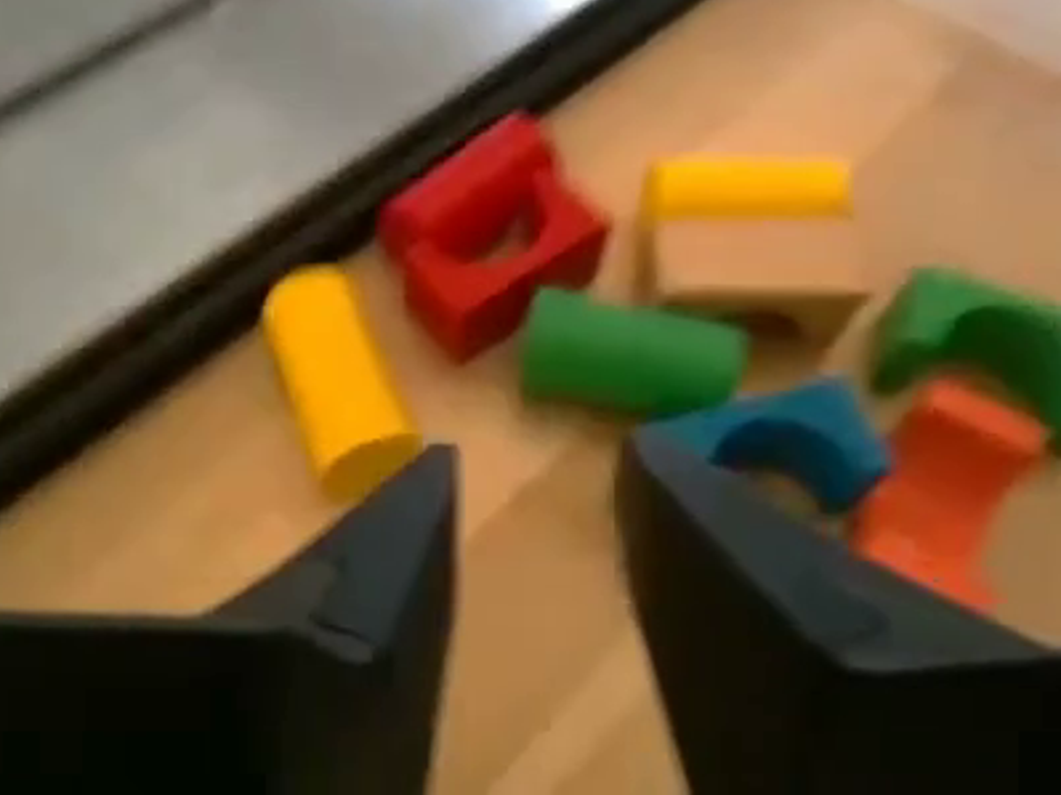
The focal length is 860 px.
(1) Tapping the yellow cylinder @ (x=354, y=424) on its right edge sends it which way, toward the centre or away from the centre of the image?
1. away from the centre
2. toward the centre
Solution: 1. away from the centre
(2) A bar sliding in from the right side of the image would reach which one last, the yellow cylinder @ (x=354, y=424) or the green cylinder @ (x=639, y=360)?
1. the yellow cylinder
2. the green cylinder
Solution: 1. the yellow cylinder
